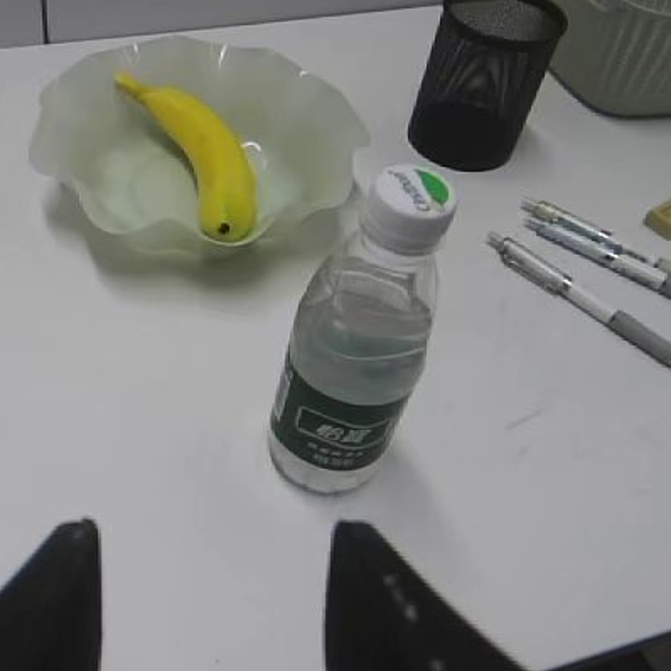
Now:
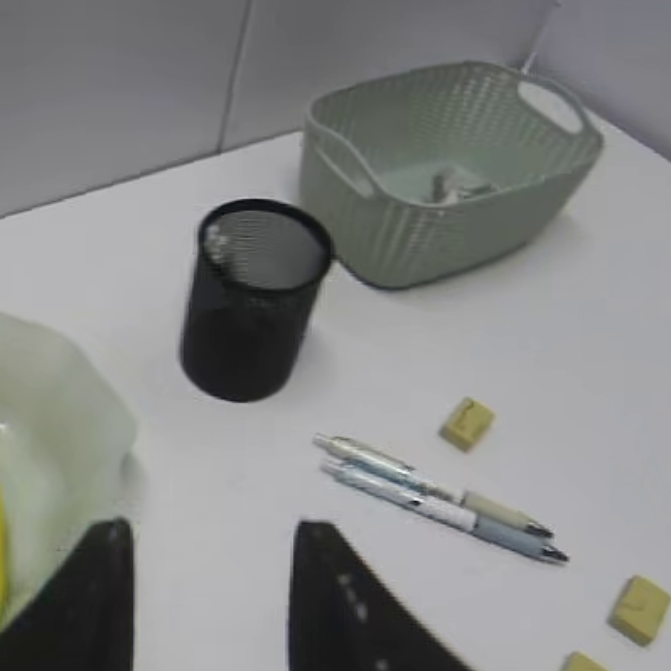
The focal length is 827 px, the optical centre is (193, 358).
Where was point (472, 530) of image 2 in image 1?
[660, 287]
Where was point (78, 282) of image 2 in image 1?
[330, 73]
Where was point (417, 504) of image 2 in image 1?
[611, 260]
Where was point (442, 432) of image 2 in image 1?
[647, 219]
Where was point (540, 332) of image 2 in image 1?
out of view
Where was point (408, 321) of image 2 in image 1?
[630, 142]
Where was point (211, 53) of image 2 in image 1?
out of view
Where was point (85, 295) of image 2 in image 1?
[334, 82]
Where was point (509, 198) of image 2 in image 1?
out of view
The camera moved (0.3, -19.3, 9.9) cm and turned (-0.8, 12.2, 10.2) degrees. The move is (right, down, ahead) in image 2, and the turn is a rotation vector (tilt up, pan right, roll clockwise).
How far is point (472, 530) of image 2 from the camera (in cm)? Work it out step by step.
In image 1: (660, 287)
Lens distortion: small
Without the rotation = (660, 287) rotated by (0.8, -12.2, -10.2) degrees = (433, 222)
Disparity in y = 222 - 530 = -308 px
Pixels from centre = 222 - 358 = -136 px
Depth = (focal length * move down - pixels from centre * move ahead) / disparity = (827 * (-19.3) - (-136) * 9.9) / (-308) = (-15961.1 - (-1346.4)) / (-308) = -14614.7 / (-308) = 47.5 cm
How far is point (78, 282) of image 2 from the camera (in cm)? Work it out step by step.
In image 1: (330, 73)
Lens distortion: small
Without the rotation = (330, 73) rotated by (0.8, -12.2, -10.2) degrees = (100, 58)
Disparity in y = 58 - 282 = -224 px
Pixels from centre = 58 - 358 = -300 px
Depth = (focal length * move down - pixels from centre * move ahead) / disparity = (827 * (-19.3) - (-300) * 9.9) / (-224) = (-15961.1 - (-2970)) / (-224) = -12991.1 / (-224) = 58.0 cm
